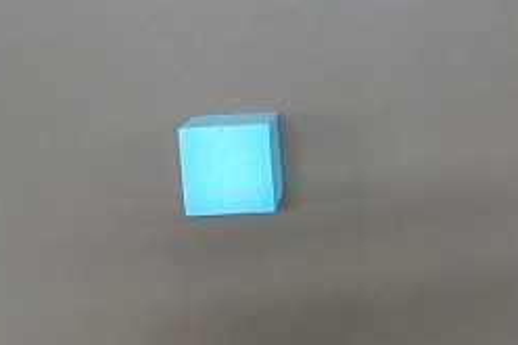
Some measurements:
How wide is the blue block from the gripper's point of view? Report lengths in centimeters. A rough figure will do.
7 cm.

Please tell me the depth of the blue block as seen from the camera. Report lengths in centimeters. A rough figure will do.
54 cm.

